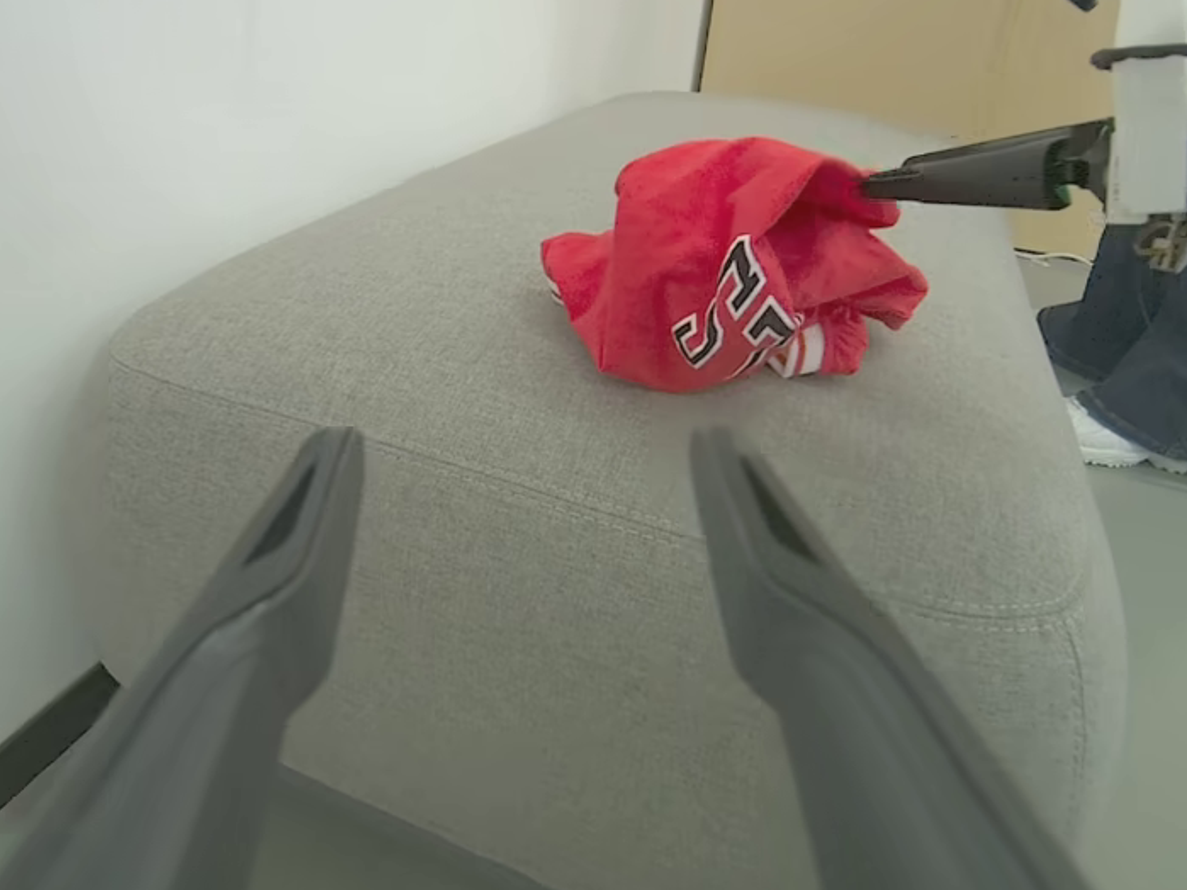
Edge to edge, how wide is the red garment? about 9.6 cm
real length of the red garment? about 15.3 cm
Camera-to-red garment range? about 32.2 cm
